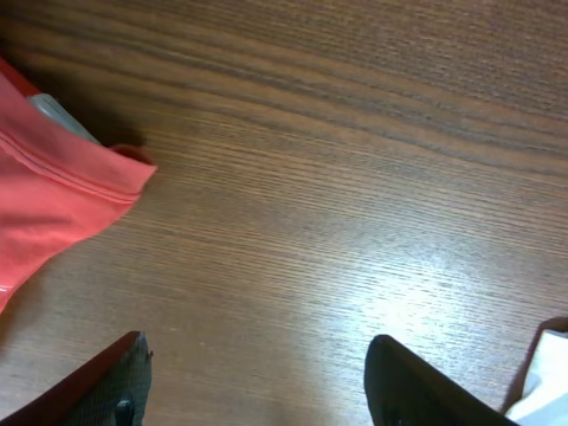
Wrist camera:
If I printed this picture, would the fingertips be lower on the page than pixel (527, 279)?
Yep
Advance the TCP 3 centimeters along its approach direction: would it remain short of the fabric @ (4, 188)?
Yep
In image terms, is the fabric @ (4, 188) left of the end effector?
Yep
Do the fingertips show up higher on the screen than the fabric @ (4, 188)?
Nope
